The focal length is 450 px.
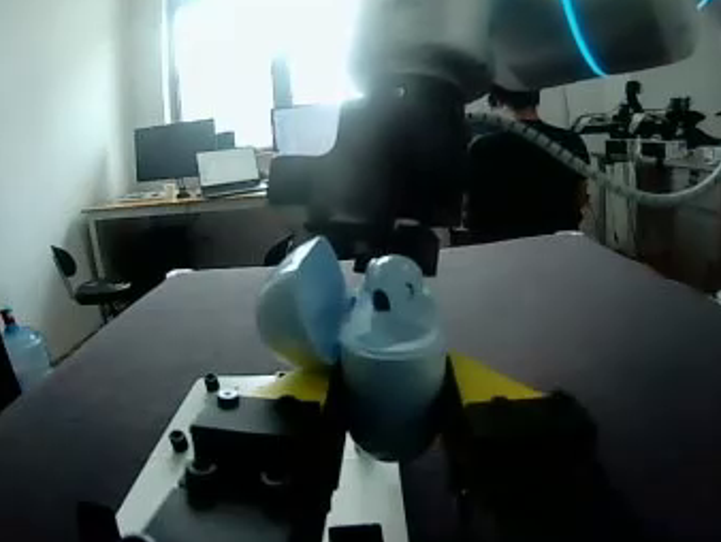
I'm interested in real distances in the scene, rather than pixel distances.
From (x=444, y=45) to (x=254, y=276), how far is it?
52.6cm

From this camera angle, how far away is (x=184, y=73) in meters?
2.654

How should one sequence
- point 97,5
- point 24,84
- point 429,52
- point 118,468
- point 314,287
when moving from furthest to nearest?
point 97,5
point 24,84
point 118,468
point 429,52
point 314,287

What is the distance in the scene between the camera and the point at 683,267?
1585mm

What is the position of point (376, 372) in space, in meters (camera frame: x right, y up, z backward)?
(0.004, -0.024, -0.105)

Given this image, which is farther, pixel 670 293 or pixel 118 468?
pixel 670 293

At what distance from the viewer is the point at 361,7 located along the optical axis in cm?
22.7

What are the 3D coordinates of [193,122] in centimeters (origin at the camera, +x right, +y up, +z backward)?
(-98.5, 82.1, -237.4)

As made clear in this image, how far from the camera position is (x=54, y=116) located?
1916 mm

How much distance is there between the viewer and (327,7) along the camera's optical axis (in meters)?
2.494

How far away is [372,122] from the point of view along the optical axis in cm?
22.2

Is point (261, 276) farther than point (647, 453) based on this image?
Yes

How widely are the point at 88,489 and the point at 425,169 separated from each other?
0.939 ft

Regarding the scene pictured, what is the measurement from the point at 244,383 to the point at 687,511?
32.1cm

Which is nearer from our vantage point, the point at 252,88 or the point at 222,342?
the point at 222,342

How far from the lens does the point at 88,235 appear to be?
227.3 centimetres

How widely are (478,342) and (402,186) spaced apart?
0.714ft

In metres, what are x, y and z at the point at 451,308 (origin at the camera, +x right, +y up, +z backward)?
(0.096, -0.041, -0.474)

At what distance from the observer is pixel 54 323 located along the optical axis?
1.957m

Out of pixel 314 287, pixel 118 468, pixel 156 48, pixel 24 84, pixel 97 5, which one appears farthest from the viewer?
pixel 156 48

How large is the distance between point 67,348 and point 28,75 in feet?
4.692

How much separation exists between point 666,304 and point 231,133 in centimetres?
250.7

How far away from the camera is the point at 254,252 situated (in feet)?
8.479
